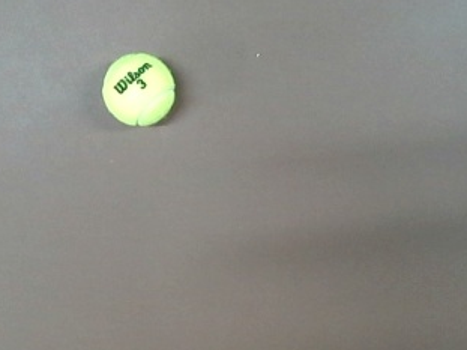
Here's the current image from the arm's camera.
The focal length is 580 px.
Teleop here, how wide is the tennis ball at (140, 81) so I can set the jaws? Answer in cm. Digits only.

6.7

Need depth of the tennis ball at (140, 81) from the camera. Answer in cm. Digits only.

53.3

